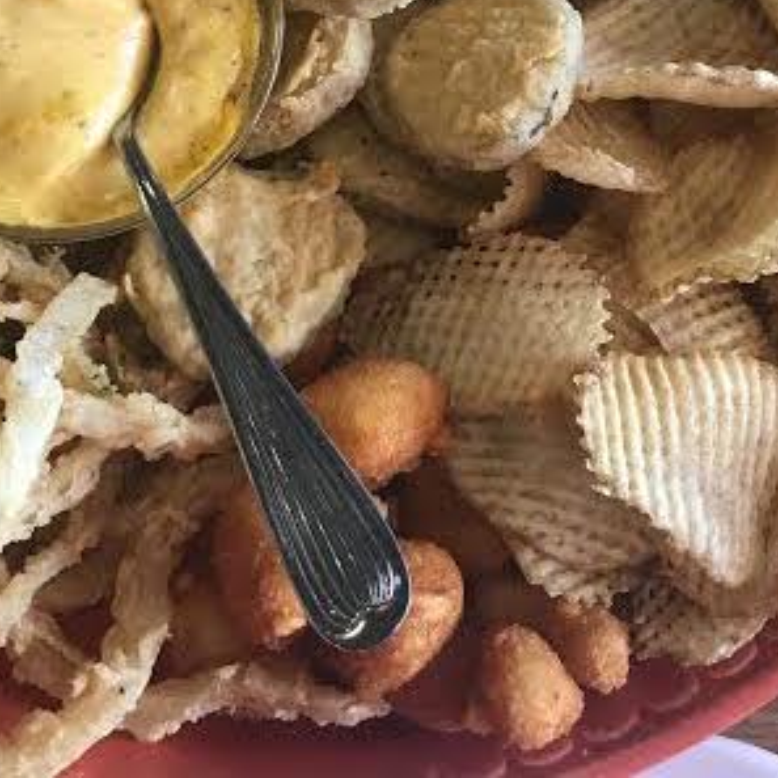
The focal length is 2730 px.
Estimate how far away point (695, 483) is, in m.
0.61
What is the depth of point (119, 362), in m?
0.63
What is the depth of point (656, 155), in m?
0.64
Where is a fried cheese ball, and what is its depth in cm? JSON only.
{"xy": [415, 627], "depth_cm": 60.4}
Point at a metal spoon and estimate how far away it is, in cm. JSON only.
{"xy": [281, 438], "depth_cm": 58.5}
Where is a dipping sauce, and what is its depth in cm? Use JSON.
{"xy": [48, 17], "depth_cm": 58.7}
